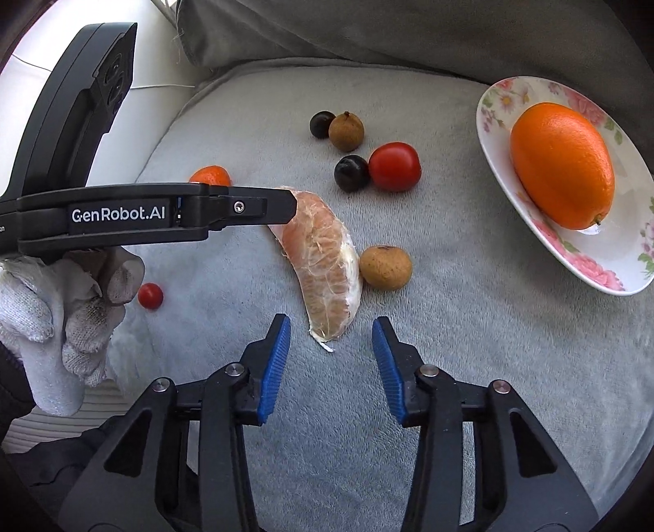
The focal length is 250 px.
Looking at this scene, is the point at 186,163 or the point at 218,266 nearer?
the point at 218,266

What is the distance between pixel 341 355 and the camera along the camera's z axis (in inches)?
5.18

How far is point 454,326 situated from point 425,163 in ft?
0.352

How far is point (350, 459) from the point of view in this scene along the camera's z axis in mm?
107

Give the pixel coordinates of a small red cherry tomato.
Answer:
(151, 295)

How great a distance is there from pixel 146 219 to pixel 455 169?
171mm

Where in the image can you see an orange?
(562, 163)

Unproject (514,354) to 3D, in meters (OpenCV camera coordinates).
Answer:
(0.099, 0.052, 0.101)

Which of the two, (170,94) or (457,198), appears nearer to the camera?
(457,198)

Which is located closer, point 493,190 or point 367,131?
point 493,190

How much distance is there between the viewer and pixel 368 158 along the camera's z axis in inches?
6.73

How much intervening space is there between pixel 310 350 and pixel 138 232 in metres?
0.109

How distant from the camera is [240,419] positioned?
61 millimetres

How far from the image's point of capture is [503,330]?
108mm

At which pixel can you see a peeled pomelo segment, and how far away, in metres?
[322,261], 0.131 metres

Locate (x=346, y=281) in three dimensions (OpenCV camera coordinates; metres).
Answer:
(0.009, 0.012, 0.127)

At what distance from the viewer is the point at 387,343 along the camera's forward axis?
94mm

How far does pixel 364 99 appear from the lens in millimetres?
194

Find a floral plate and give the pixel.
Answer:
[612,261]

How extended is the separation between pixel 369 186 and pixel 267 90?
20.5 cm

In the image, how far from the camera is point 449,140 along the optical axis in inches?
6.07
